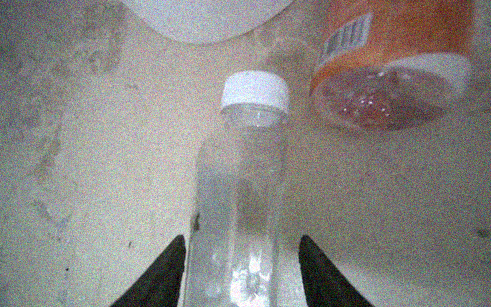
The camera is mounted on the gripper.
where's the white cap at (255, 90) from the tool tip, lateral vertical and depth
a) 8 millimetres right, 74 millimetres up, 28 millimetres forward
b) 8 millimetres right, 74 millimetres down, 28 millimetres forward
a
